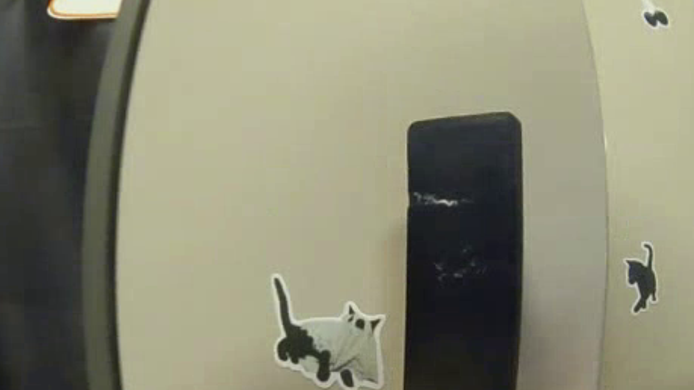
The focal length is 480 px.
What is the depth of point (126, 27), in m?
0.240
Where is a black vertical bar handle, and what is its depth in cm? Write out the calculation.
Position in the image: (466, 148)
Endpoints: (406, 337), (520, 341)
Span in pixels = √((520 − 406)² + (341 − 337)²) = 114 px
Real span ≈ 3.0 cm
Distance from the camera = focal length × real span ÷ span in pixels = 480 × 3.0 ÷ 114 = 12.6 cm
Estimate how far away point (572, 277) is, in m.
0.130
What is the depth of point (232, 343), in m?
0.195
